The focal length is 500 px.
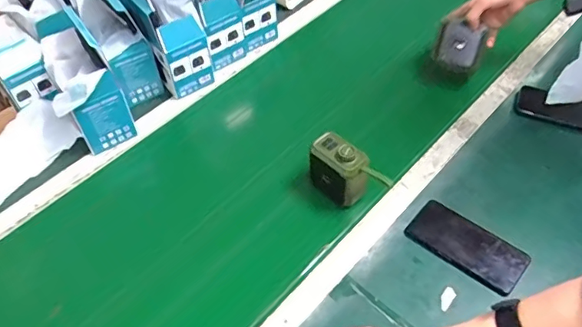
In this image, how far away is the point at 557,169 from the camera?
81.4 cm

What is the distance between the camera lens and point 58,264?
2.908 ft

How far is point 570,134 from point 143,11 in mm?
737

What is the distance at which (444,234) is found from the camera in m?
0.735

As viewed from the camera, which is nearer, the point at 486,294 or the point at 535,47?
the point at 486,294

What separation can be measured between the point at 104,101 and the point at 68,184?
0.155 metres

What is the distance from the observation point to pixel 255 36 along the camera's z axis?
1.024 m

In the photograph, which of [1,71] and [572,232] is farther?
[1,71]

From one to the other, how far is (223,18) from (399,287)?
1.895 ft

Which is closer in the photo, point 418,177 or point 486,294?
point 486,294

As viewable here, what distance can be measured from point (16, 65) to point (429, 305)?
759 mm

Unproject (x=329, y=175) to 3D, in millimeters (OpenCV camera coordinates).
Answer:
(57, 18, 761)

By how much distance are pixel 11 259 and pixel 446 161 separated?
0.751 metres

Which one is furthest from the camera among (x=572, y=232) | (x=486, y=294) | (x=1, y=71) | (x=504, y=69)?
(x=504, y=69)

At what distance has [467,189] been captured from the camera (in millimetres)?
780

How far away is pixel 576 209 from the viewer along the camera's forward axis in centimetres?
77.5

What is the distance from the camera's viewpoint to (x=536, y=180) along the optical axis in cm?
80.2

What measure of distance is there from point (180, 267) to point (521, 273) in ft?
1.889

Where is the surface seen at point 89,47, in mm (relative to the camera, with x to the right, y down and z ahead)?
(-316, -182, 790)

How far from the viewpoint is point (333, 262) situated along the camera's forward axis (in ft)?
2.337

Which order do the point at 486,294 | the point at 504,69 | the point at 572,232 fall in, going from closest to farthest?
the point at 486,294
the point at 572,232
the point at 504,69

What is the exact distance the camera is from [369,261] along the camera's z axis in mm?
714

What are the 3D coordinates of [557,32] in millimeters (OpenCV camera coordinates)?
(534, -262, 1008)
